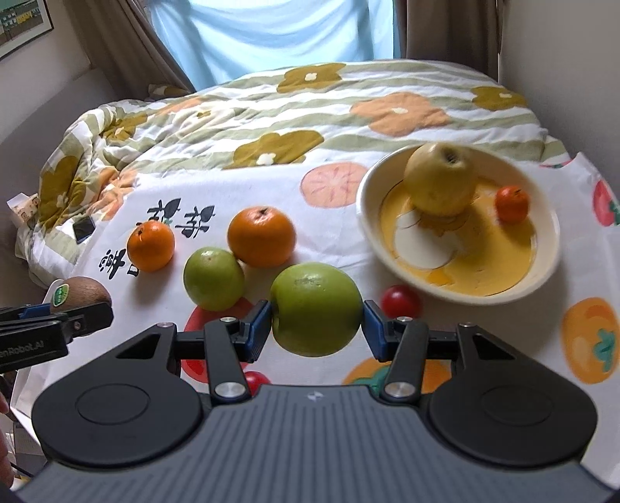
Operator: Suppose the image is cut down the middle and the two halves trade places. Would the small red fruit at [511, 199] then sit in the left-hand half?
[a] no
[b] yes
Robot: b
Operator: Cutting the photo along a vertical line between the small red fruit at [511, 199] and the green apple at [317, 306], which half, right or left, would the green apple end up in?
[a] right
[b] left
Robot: b
